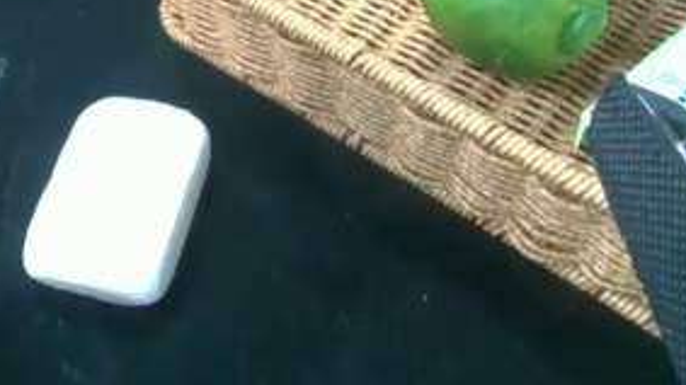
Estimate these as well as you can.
| true width of the bar at (122, 197) | 62 mm. |
